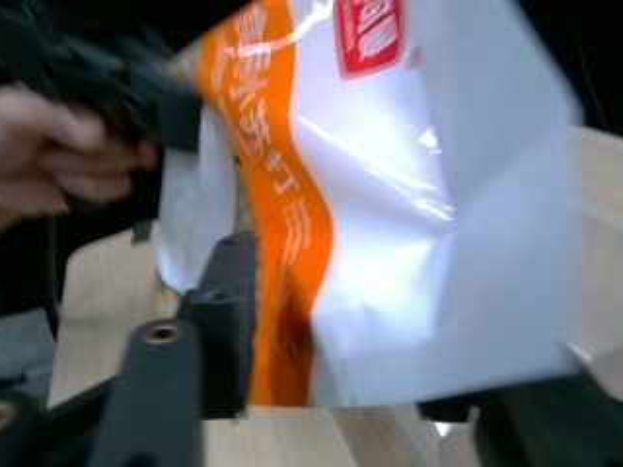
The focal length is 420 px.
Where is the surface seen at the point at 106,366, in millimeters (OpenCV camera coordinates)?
(-161, 105, 320)

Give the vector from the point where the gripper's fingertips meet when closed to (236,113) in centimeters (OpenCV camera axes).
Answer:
(-2.3, -4.3, 1.4)

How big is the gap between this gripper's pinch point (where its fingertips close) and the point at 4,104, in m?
0.20

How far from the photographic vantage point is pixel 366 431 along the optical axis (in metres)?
0.25

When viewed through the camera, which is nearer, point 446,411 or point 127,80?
point 446,411

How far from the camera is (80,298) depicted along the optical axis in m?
0.39

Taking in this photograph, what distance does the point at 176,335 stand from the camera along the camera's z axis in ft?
0.23

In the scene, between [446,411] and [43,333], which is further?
[43,333]

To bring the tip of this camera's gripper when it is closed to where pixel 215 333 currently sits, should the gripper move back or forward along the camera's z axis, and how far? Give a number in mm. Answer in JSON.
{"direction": "back", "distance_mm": 39}

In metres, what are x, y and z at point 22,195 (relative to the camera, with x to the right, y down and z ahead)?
(-0.175, -0.023, 0.242)

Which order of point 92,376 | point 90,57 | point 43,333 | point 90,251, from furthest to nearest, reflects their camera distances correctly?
point 43,333, point 90,251, point 92,376, point 90,57

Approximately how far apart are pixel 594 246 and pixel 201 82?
0.23 metres

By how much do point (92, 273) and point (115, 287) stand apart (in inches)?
1.81

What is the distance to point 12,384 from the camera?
1.13 meters

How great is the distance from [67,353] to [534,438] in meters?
0.37

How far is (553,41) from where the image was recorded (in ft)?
3.90

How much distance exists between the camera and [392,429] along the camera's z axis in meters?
0.25

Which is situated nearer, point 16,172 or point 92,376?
point 16,172

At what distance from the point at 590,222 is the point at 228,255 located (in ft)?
0.74

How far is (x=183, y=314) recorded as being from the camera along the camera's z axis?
0.254 ft

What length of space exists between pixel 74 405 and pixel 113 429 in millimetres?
18

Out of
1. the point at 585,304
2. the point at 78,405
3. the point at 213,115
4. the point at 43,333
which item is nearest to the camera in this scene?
the point at 78,405

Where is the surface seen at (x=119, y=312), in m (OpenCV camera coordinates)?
(-0.173, 0.072, 0.370)

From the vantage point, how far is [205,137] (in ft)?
0.52

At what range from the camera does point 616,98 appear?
1.24m

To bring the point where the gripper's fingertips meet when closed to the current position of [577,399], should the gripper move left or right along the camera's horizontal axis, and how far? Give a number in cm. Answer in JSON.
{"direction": "right", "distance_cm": 3.7}

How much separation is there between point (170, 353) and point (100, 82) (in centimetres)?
15.3
